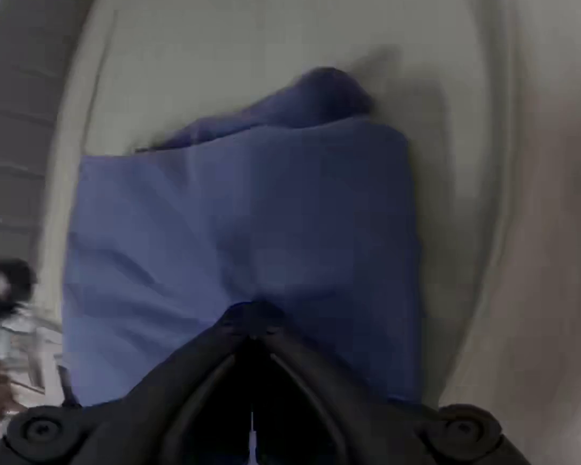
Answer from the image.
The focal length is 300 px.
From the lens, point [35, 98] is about 64.2 cm away.
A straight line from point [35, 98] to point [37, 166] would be 21.9 cm long.
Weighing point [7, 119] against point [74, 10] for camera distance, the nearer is point [7, 119].
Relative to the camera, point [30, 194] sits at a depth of 67.6 cm.
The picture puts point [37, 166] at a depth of 68.3 cm.
